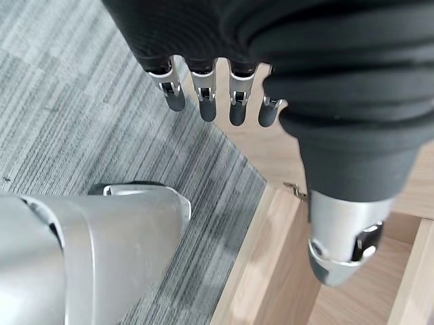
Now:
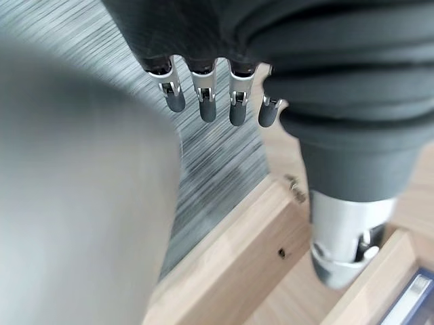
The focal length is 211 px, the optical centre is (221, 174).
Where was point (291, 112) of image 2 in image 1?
on the gripper
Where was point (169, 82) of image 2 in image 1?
on the gripper
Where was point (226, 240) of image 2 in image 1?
[254, 266]
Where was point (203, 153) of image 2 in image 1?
[194, 190]
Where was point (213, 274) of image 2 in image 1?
[254, 305]
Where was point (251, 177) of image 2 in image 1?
[252, 190]
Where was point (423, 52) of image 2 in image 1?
on the gripper
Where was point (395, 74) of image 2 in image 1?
on the gripper
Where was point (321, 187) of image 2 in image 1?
on the gripper
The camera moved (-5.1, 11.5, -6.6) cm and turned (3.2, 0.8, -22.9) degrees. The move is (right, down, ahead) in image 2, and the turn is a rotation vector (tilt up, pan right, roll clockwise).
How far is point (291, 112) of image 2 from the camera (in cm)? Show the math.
In image 1: it moves with the camera, so can't triangulate
Estimated depth ≈ 5.8 cm
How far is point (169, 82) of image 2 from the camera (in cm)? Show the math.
In image 1: it moves with the camera, so can't triangulate
Estimated depth ≈ 14.0 cm
